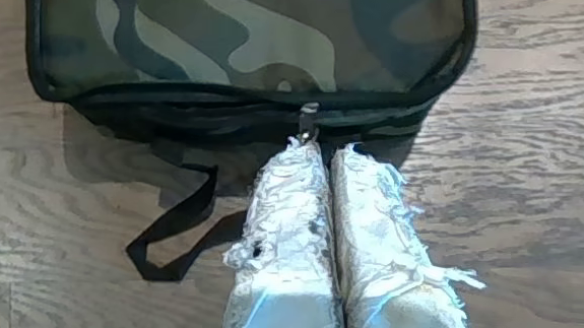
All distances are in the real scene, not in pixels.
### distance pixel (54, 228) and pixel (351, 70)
33.2 centimeters

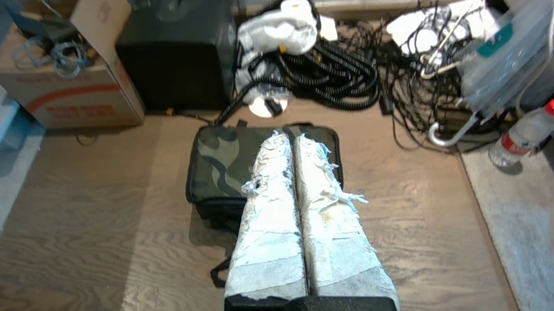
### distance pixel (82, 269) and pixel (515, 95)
106.0 centimeters

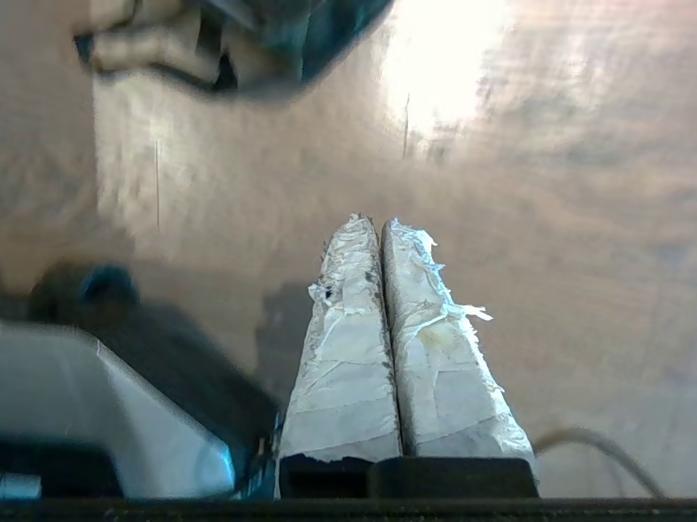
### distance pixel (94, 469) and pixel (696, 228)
66.7 centimeters

